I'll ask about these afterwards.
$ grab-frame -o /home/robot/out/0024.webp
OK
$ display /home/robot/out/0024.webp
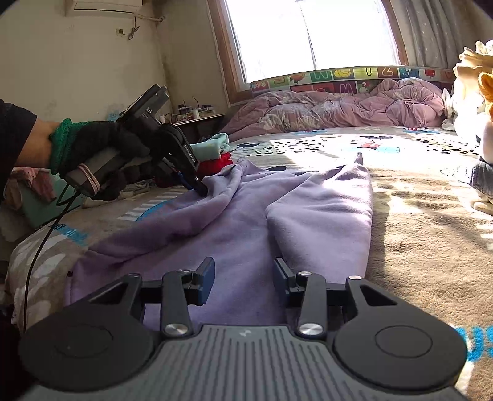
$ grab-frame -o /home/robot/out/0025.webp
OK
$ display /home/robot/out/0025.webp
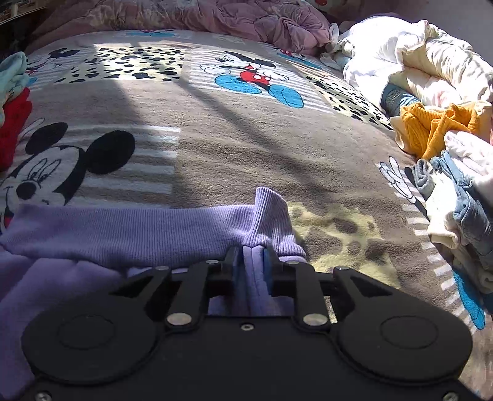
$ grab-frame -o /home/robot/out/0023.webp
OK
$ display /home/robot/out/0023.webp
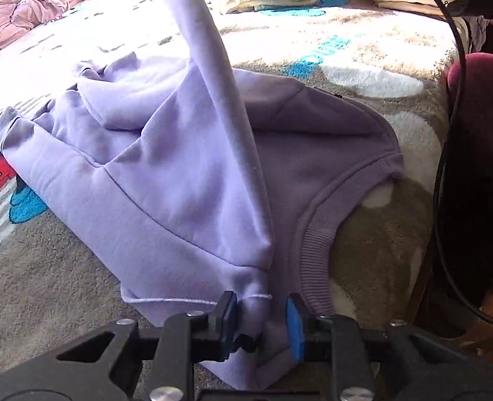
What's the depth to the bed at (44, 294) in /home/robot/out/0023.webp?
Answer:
0.19 metres.
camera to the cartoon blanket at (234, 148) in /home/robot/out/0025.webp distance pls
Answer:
0.25 metres.
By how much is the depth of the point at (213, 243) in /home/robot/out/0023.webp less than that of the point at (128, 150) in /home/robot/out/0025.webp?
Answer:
0.03 metres.
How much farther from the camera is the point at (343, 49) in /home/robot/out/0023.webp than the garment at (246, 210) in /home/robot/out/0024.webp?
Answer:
0.10 metres.
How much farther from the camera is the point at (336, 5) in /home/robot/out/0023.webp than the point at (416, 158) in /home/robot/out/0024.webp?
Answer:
0.09 metres.
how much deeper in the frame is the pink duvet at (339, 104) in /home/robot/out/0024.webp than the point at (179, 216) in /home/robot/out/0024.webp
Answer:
1.01 metres.
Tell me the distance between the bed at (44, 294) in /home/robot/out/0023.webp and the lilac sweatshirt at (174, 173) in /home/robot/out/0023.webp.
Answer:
0.13 metres.
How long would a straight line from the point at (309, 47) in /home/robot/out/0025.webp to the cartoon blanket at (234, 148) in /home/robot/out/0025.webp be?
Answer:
1.00 metres.
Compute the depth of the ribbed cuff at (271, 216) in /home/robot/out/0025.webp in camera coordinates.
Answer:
0.17 metres.
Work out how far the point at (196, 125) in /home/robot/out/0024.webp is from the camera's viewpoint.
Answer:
2.15 metres.
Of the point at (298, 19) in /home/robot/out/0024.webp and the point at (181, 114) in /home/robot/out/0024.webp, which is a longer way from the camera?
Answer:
The point at (181, 114) in /home/robot/out/0024.webp.
